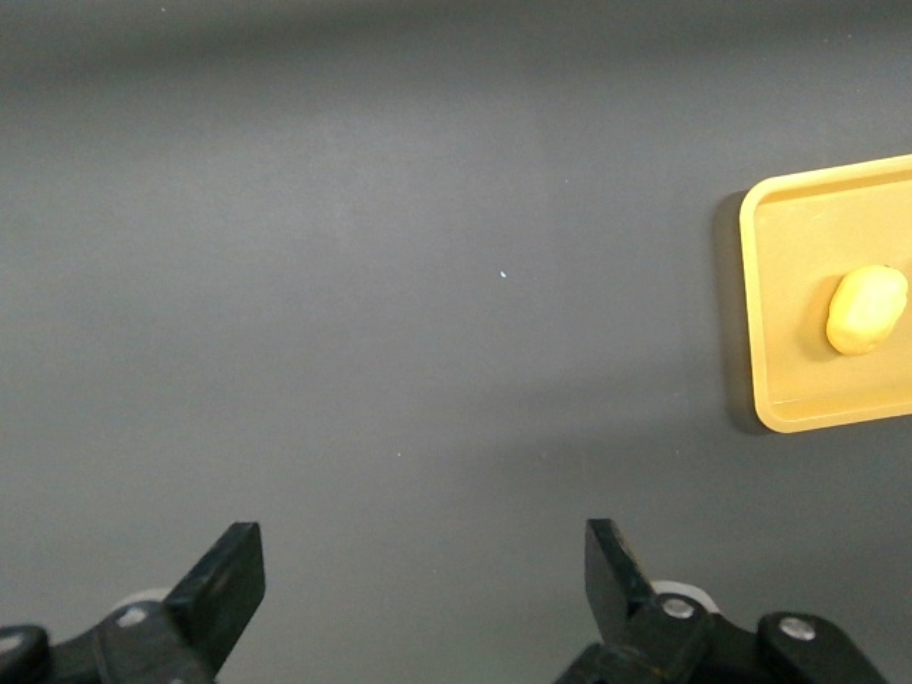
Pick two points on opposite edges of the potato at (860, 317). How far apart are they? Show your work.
Physical size ≈ 9.4 cm
Edges: (842, 354), (886, 266)
Size in pixels = √((886 − 842)² + (354 − 266)²) = 98 px
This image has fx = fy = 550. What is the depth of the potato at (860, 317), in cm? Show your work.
Distance from the camera = focal length × physical size / size in pixels = 550 × 9.4 / 98 = 52.8 cm
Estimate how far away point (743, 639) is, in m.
0.103
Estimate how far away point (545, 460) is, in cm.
60.4
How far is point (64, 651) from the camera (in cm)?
10.3
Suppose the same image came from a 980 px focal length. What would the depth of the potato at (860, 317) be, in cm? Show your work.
Distance from the camera = focal length × physical size / size in pixels = 980 × 9.4 / 98 = 94.0 cm
